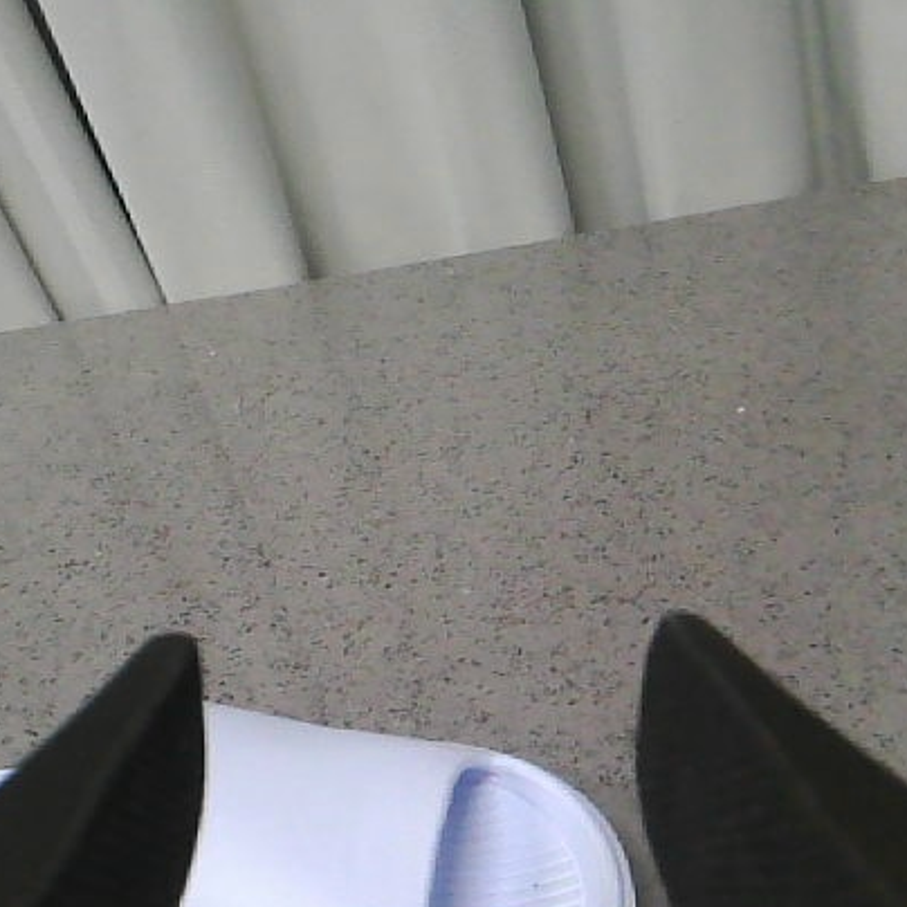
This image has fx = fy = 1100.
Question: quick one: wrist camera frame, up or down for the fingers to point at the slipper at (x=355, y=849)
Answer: Go down to aim at the slipper at (x=355, y=849).

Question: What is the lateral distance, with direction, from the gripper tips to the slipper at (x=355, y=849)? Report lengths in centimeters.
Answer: Close to 1.7 centimeters left.

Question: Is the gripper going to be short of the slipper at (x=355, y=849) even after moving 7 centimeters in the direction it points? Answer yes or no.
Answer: yes

